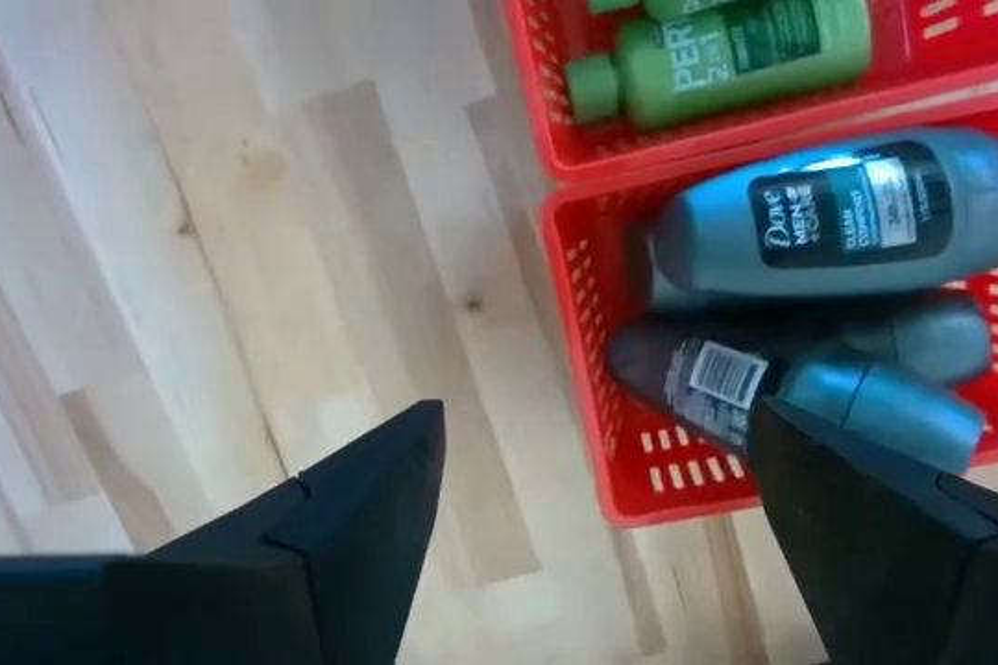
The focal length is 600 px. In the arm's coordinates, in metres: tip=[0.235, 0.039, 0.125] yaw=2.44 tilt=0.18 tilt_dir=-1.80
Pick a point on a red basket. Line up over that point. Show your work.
Red basket: at (601, 416)
Where the gripper would land: (607, 315)
Gap right in the image ≈ -0.002 m
Gap up in the image ≈ -0.028 m
Image right, in the arm's axes = (cos(yaw), sin(yaw)) = (cos(2.44), sin(2.44)) = (-0.764, 0.645)
Image up, in the arm's axes = (-sin(yaw), cos(yaw)) = (-0.645, -0.764)
Move = gap right × image right + gap up × image up = -0.002 × (-0.764, 0.645) + (-0.028) × (-0.645, -0.764) = (0.020, 0.020) m
New position = tip + move = (0.235, 0.039) + (0.020, 0.020) = (0.255, 0.059) m
Length of the move = √(0.020² + 0.020²) = 0.028 m
Lined up before moving (within 0.02 m)? 0.028 ≥ 0.02, so no
